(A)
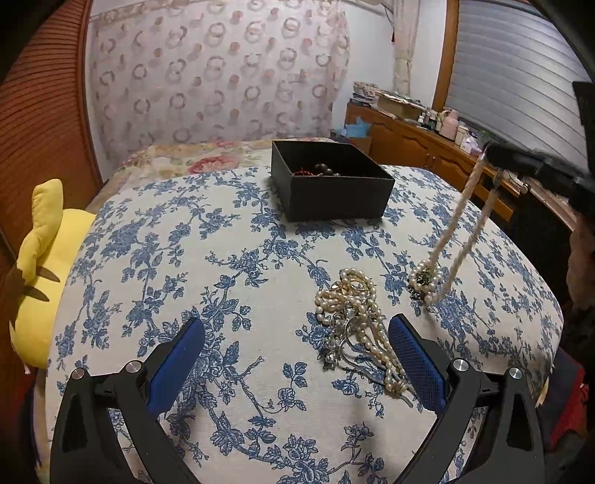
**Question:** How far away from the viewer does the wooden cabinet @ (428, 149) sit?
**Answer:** 127.4 cm

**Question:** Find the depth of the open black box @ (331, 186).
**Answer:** 23.3 cm

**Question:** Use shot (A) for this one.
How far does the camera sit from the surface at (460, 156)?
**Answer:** 106.3 cm

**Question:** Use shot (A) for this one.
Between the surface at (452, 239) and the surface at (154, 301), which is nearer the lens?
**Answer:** the surface at (154, 301)

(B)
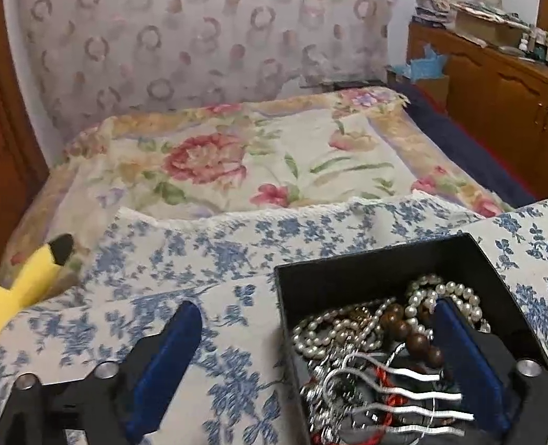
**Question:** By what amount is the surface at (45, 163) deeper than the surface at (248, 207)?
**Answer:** 96.8 cm

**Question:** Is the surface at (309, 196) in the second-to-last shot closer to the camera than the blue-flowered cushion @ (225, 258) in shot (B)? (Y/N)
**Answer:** Y

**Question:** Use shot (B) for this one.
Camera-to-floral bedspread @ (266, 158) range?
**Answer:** 90.7 cm

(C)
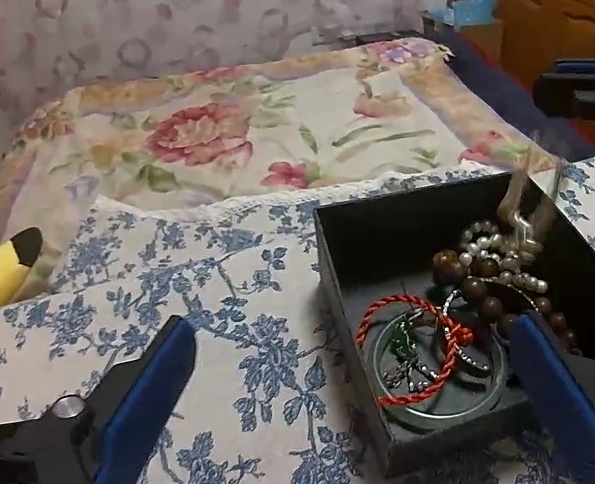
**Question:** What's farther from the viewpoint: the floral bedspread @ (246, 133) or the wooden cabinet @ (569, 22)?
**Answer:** the wooden cabinet

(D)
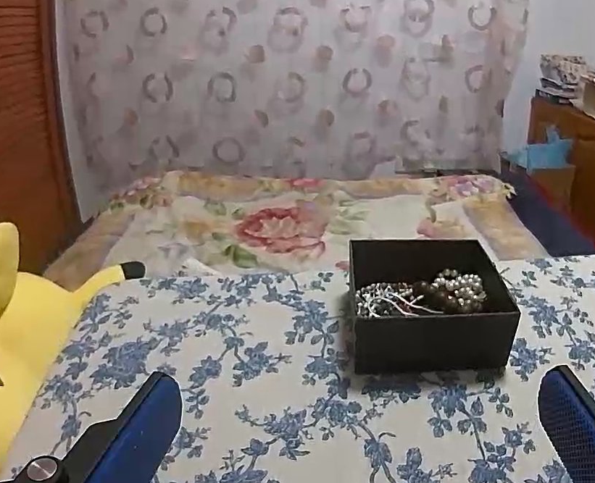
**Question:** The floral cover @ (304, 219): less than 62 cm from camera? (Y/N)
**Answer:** N

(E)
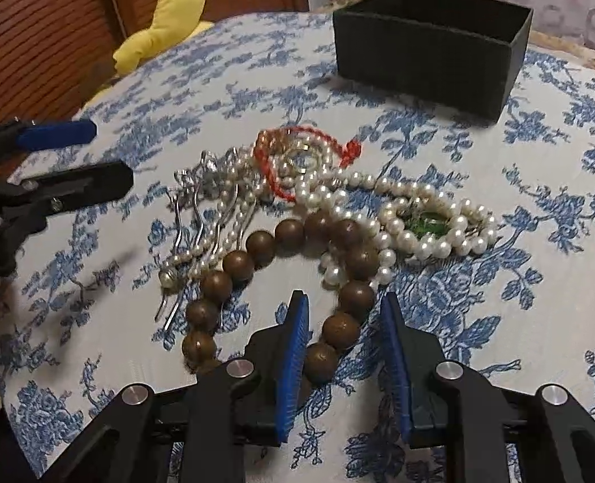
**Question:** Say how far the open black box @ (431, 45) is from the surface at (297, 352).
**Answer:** 19.4 cm

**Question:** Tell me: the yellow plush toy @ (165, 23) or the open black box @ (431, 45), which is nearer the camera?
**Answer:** the open black box

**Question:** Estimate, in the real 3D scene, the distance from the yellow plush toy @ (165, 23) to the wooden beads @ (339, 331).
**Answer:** 66.4 cm

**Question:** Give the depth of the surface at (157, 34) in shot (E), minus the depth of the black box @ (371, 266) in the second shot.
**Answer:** 35.1 cm

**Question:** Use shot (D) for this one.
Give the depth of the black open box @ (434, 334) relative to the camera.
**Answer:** 31.6 cm

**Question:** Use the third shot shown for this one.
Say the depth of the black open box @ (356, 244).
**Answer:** 23.1 cm

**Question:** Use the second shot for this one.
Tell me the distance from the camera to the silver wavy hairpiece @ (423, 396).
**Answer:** 14.2 cm

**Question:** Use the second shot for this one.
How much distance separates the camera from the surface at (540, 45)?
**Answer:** 104.4 cm

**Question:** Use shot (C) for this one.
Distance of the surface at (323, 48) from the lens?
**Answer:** 192.9 cm

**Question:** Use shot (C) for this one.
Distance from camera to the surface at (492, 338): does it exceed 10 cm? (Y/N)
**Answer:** Y

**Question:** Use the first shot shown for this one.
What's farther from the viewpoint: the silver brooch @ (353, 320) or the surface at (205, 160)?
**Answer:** the surface at (205, 160)

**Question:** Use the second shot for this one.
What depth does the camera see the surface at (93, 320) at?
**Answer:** 22.3 cm

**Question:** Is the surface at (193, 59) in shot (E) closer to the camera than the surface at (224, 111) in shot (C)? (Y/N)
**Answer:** Y

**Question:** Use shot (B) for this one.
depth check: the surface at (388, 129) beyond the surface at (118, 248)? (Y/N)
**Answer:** Y

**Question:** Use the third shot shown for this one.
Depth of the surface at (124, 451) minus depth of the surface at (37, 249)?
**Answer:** -44.9 cm

